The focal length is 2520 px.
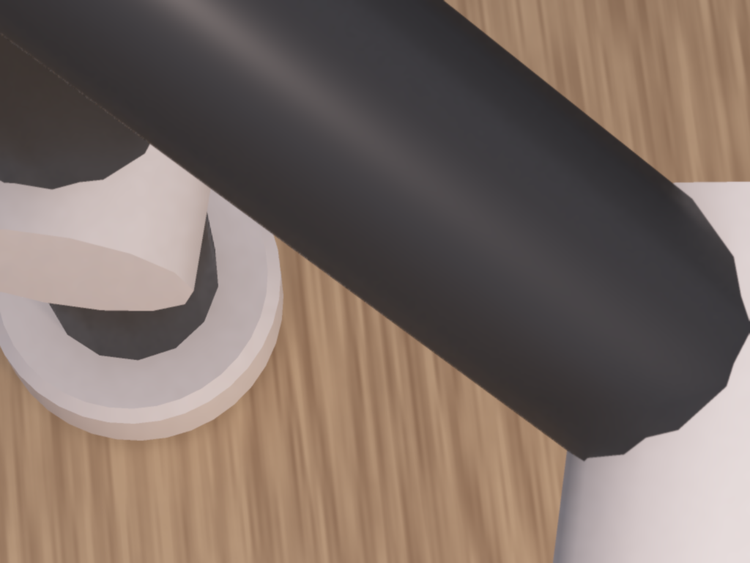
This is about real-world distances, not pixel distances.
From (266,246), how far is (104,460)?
90 millimetres

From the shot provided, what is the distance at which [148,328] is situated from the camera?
2.533 ft

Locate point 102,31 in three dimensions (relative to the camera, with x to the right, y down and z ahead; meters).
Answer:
(-0.048, -0.044, 0.446)

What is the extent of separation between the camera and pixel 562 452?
833 millimetres

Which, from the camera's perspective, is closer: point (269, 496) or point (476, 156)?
point (476, 156)

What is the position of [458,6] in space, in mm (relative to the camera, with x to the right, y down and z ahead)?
(29, -95, 874)

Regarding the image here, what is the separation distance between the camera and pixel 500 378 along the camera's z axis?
1.604 ft

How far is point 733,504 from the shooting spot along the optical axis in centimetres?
48.0

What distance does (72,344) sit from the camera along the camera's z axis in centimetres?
80.6

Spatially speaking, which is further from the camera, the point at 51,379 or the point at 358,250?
the point at 51,379

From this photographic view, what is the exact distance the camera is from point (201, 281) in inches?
30.43

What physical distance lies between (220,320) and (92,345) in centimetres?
4.2

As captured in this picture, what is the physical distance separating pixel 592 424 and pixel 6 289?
0.244 meters

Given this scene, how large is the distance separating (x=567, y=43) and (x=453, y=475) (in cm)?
15.7

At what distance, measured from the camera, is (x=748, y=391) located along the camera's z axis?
1.593 feet

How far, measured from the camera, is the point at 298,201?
465 mm

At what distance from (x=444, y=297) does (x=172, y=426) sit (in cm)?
35.3

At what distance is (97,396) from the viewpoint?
80.1 cm

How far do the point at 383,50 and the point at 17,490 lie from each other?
0.406 meters

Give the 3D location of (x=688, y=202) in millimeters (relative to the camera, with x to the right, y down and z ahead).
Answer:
(62, -16, 498)
